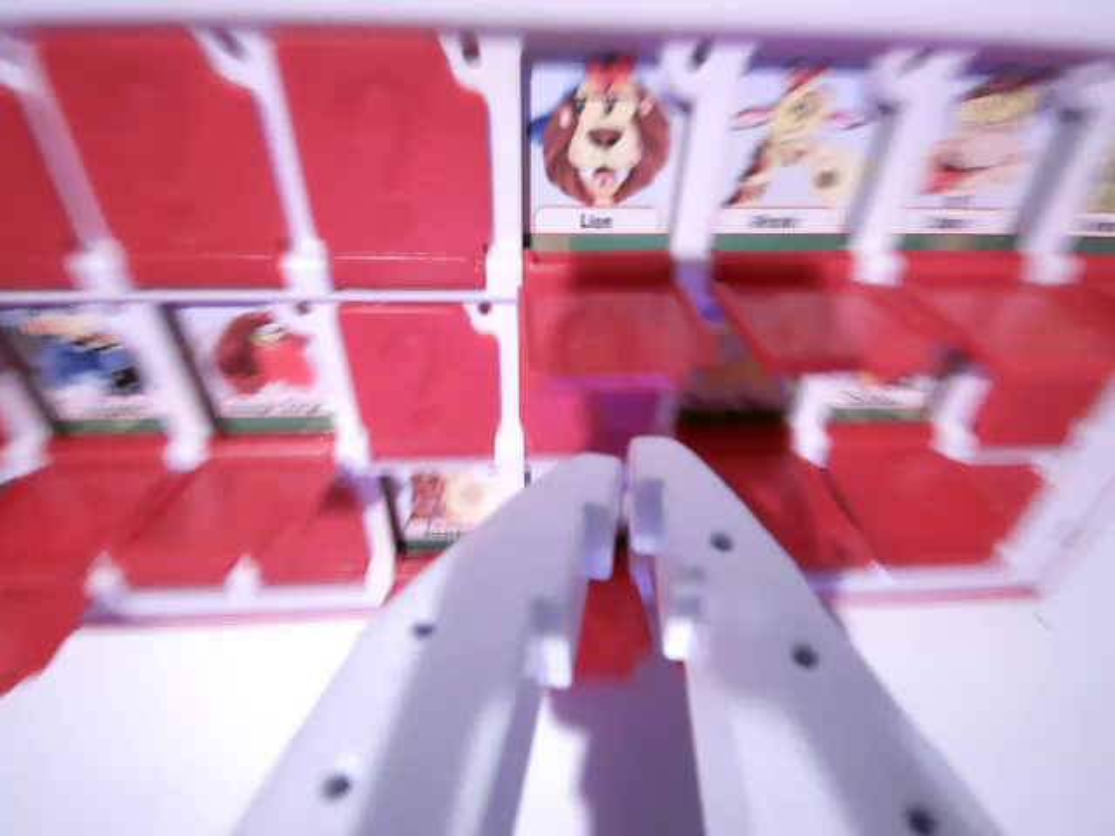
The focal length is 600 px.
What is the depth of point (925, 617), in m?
0.167
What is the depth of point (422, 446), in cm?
12.2
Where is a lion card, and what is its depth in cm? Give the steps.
Position in the image: (605, 134)
Edge pixels: (605, 56), (605, 234)
Apparent span = 234 - 56 = 178 px
True span ≈ 2.6 cm
Depth = focal length * true span / apparent span = 600 * 2.6 / 178 = 8.8 cm
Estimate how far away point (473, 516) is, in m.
0.145
